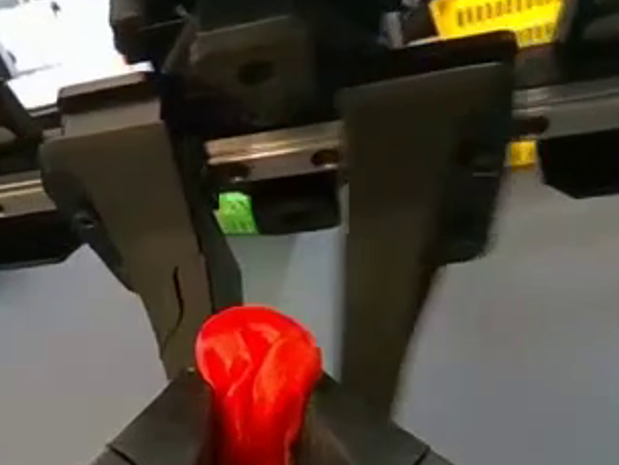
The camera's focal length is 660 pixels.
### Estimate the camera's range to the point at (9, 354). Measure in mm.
It's about 440 mm away.

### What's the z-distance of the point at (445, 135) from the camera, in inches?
I'd estimate 4.9 in.

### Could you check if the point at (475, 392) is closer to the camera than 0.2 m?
No.

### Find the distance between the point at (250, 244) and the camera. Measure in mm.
That's 473 mm.

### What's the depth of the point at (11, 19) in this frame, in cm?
The camera is 281.9 cm from the point at (11, 19).

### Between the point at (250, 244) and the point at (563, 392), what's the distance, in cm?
Around 21.9 cm, point to point.

